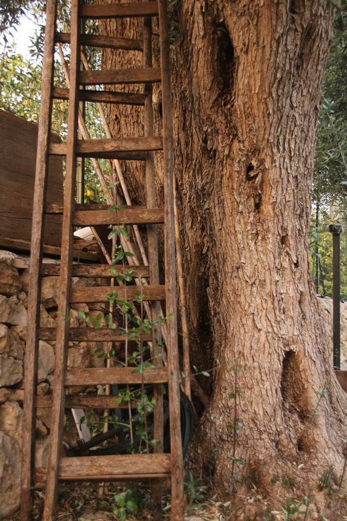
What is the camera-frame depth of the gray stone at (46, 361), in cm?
276.2
